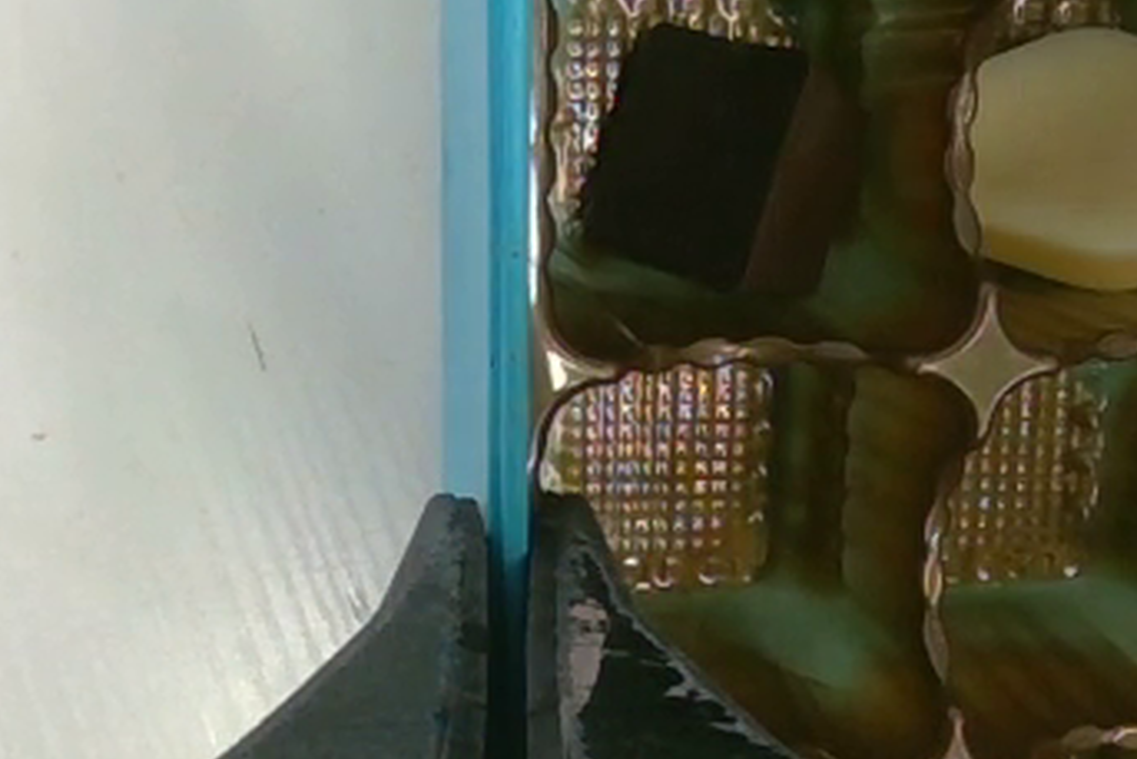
[request] Determine the physical width of the chocolate @ 734,127.
[reply] roughly 34 millimeters
[request] How far does the camera sit from the chocolate @ 734,127?
[reply] roughly 175 millimeters
